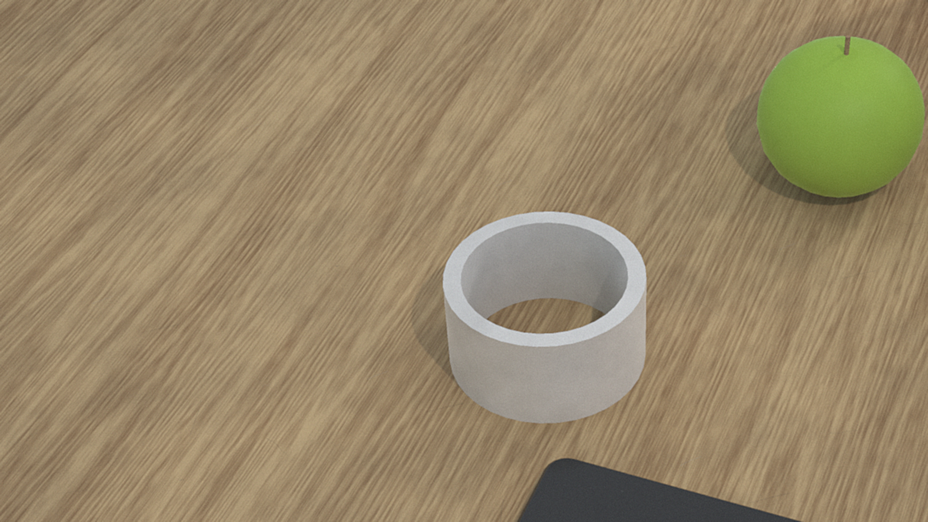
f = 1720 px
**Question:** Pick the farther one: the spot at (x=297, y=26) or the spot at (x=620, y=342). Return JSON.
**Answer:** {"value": "spot at (x=297, y=26)"}

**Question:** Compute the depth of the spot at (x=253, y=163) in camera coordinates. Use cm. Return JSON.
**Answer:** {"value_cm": 94}

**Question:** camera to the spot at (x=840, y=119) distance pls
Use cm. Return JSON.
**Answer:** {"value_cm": 83}

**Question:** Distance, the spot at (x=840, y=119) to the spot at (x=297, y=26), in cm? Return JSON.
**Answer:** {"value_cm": 36}

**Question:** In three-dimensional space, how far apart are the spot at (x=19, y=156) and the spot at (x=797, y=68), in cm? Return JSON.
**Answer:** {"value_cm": 43}

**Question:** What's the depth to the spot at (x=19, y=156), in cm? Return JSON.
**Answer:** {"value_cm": 96}

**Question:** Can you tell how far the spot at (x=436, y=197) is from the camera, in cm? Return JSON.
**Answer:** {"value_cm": 91}

